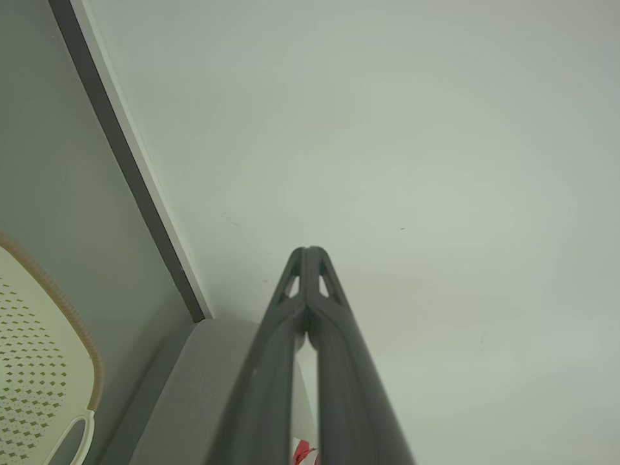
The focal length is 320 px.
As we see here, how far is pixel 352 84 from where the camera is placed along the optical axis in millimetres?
568

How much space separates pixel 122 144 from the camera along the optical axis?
25.33 inches

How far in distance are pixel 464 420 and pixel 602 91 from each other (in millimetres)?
959

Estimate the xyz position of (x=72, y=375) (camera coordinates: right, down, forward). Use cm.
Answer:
(-33.6, 20.3, 41.8)

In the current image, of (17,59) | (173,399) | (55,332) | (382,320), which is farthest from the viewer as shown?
(382,320)

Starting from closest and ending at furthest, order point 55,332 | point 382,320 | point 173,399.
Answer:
point 55,332 → point 173,399 → point 382,320

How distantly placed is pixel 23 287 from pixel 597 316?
1118 mm

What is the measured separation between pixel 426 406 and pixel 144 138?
1082 millimetres

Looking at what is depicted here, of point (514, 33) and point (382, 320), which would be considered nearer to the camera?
point (514, 33)

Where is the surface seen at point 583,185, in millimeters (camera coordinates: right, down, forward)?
(545, -95, 616)

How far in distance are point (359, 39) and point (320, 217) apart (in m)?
0.343

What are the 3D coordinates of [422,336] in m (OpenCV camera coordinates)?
(0.315, 0.291, 0.859)

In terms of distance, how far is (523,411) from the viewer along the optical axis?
2.985 ft

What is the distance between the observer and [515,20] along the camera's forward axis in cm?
50.1

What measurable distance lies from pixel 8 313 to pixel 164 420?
1.152 ft

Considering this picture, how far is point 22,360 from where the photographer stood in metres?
0.410

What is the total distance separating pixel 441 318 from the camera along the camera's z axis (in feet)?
2.707

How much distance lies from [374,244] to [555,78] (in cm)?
44.3

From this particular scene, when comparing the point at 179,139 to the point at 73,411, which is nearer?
the point at 73,411

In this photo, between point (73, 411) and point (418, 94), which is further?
point (418, 94)

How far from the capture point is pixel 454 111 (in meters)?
0.577

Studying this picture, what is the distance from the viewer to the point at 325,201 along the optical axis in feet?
2.244

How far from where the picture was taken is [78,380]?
0.422 metres
